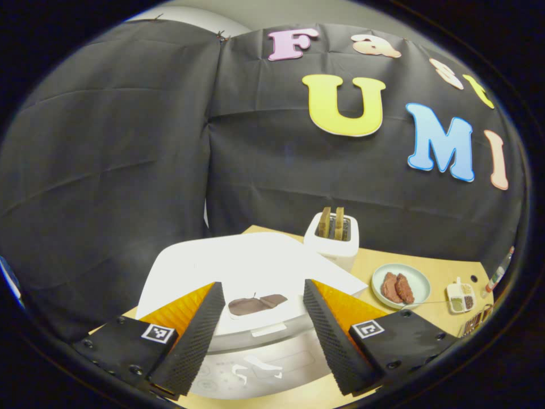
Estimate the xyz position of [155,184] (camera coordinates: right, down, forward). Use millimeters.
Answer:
(-496, -101, 656)

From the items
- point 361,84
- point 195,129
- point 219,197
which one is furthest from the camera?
point 219,197

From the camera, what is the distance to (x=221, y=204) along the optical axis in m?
0.948

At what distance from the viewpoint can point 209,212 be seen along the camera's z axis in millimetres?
995

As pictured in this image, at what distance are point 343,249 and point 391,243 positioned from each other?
46.5cm

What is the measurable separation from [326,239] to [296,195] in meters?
0.375

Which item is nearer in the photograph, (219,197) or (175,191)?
(175,191)

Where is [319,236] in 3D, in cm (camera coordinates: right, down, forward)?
(13.0, 10.0, 48.2)

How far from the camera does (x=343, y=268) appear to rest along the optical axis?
39.7cm

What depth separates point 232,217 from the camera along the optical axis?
3.097 ft

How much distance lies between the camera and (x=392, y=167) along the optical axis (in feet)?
1.975

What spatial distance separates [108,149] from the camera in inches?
17.47

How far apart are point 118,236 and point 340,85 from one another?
1184 millimetres

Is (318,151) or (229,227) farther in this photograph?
(229,227)

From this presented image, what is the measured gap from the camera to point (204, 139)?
828 millimetres

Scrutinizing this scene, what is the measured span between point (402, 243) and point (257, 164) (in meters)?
0.788

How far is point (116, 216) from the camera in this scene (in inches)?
20.52

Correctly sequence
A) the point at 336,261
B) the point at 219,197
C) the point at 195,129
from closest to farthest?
1. the point at 336,261
2. the point at 195,129
3. the point at 219,197

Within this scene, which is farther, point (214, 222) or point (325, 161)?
point (214, 222)

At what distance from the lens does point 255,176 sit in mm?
830

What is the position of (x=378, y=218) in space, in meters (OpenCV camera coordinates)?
(0.451, 0.068, 0.675)

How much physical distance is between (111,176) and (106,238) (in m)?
0.282

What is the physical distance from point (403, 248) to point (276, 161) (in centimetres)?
74.4
